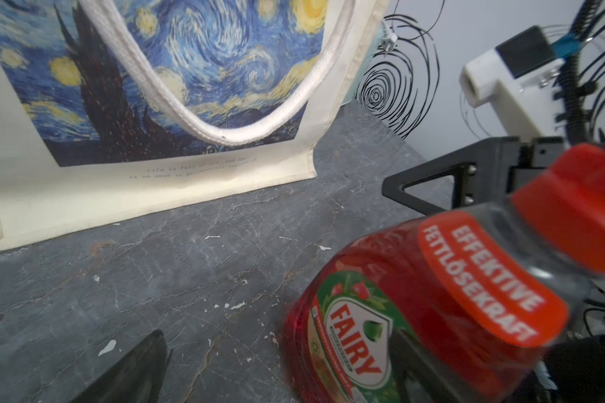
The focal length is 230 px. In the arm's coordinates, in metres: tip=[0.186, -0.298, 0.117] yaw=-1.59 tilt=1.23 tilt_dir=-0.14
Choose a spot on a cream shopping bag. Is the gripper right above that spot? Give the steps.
Cream shopping bag: at (127, 108)
Where the gripper would land: (227, 378)
Error right in the image ≈ -0.107 m
Error up in the image ≈ 0.127 m
Image right, in the arm's axes = (cos(yaw), sin(yaw)) = (cos(-1.59), sin(-1.59)) = (-0.019, -1.000)
Image up, in the arm's axes = (-sin(yaw), cos(yaw)) = (1.000, -0.019)
Move = error right · image right + error up · image up = -0.107 · (-0.019, -1.000) + 0.127 · (1.000, -0.019) = (0.129, 0.105) m
Target = tip + move = (0.186, -0.298) + (0.129, 0.105) = (0.315, -0.193) m
Length of the move = √(0.129² + 0.105²) = 0.166 m
Lined up (within 0.02 m)? 0.166 ≥ 0.02, so no
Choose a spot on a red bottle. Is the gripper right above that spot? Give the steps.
Red bottle: at (476, 276)
Where the gripper would land: (227, 378)
Error right in the image ≈ 0.055 m
Error up in the image ≈ 0.009 m
Image right, in the arm's axes = (cos(yaw), sin(yaw)) = (cos(-1.59), sin(-1.59)) = (-0.019, -1.000)
Image up, in the arm's axes = (-sin(yaw), cos(yaw)) = (1.000, -0.019)
Move = error right · image right + error up · image up = 0.055 · (-0.019, -1.000) + 0.009 · (1.000, -0.019) = (0.008, -0.055) m
Target = tip + move = (0.186, -0.298) + (0.008, -0.055) = (0.194, -0.353) m
Length of the move = √(0.008² + (-0.055)²) = 0.056 m
Lined up (within 0.02 m)? 0.056 ≥ 0.02, so no
